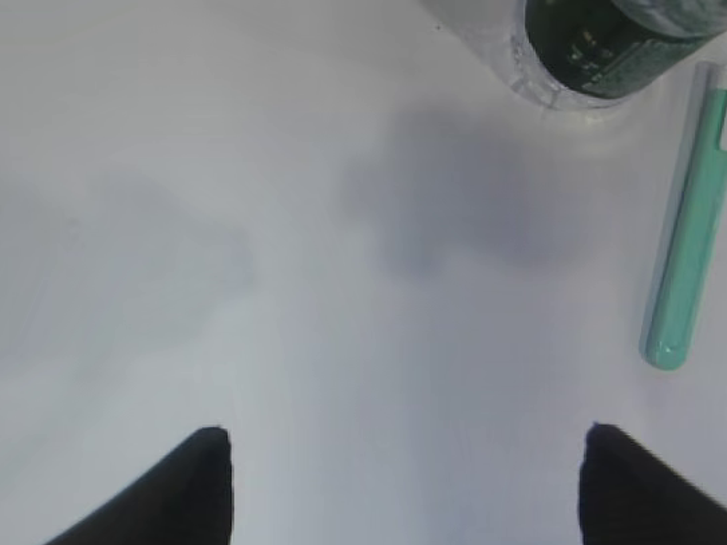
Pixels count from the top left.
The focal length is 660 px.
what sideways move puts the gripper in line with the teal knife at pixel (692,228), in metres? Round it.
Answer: 0.12 m right
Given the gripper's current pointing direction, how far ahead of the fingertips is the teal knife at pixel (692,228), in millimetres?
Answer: 164 mm
